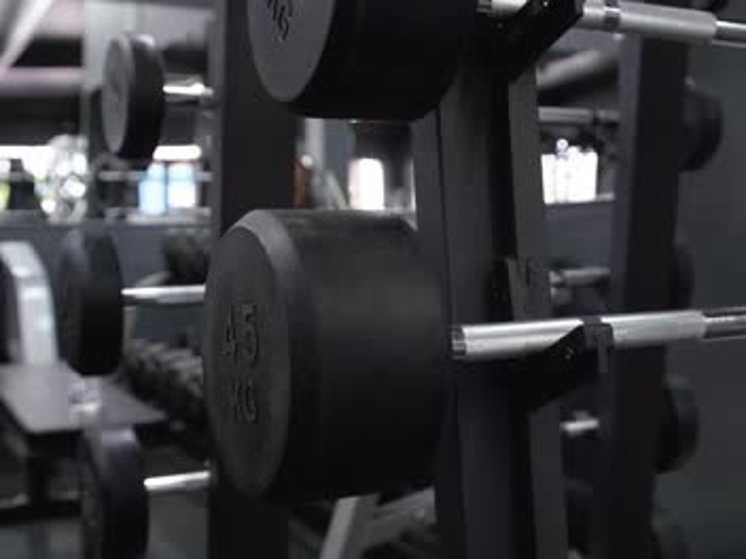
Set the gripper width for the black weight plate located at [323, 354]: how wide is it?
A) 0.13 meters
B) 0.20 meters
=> B
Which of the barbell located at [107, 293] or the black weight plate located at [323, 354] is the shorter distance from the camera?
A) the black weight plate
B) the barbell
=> A
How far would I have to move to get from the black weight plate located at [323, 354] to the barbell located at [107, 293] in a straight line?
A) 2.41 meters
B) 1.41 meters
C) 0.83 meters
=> C
